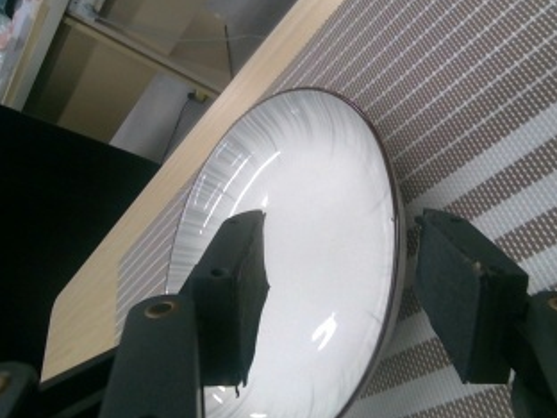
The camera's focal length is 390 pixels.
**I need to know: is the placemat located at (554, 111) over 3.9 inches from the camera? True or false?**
true

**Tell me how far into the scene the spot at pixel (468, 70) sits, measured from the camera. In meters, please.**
about 0.163 meters

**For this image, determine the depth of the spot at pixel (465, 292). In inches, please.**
about 2.8 inches

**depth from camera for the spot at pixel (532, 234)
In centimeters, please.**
about 12.8 centimeters

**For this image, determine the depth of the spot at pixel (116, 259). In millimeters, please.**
about 450 millimeters

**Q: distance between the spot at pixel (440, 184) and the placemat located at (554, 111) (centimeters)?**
about 4.8 centimeters

